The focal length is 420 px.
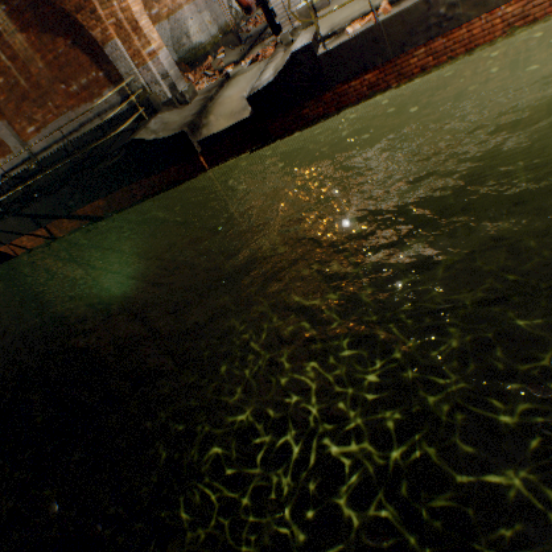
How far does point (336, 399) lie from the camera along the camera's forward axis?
28.8 ft

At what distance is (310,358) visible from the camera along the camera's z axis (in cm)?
978

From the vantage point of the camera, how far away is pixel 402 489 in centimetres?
677

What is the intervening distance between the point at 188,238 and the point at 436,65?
721 centimetres

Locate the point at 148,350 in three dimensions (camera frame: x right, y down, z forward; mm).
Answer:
(-3961, 2294, 12748)

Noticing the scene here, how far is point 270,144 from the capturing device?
9.53 meters

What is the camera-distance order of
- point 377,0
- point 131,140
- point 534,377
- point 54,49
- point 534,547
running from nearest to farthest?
point 534,547 < point 534,377 < point 377,0 < point 131,140 < point 54,49

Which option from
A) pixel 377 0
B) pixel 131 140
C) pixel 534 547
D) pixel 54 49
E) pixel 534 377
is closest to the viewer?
pixel 534 547

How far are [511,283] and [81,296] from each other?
41.5ft

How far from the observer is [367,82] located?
856 centimetres

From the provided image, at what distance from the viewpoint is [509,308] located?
8381 millimetres

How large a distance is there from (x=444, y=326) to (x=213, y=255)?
6.39 meters

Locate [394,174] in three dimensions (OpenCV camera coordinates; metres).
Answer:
(2.62, -2.28, 9.75)

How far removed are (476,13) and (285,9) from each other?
433 centimetres

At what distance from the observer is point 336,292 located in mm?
10587

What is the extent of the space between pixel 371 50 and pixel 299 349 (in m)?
6.44

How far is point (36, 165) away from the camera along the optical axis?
1342cm

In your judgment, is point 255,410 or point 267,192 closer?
point 255,410

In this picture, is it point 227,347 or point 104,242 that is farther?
point 104,242

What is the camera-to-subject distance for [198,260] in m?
12.3

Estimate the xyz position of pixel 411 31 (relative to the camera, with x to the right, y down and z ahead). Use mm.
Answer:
(2415, -4438, 7843)

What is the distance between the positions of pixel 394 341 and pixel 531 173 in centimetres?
459
